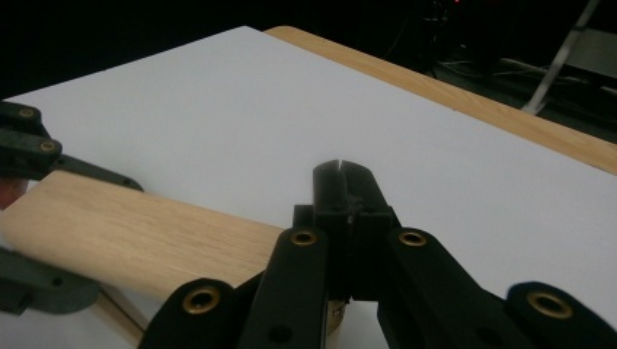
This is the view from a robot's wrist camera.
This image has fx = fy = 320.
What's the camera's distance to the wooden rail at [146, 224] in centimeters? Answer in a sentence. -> The depth of the wooden rail at [146, 224] is 11.3cm.
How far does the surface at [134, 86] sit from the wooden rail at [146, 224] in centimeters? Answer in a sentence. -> Between the wooden rail at [146, 224] and the surface at [134, 86], the distance is 36.2cm.
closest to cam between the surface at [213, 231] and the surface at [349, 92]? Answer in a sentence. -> Of the surface at [349, 92] and the surface at [213, 231], the one nearer the lens is the surface at [213, 231].
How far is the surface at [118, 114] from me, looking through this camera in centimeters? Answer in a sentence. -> From the lens, the surface at [118, 114] is about 36.1cm away.
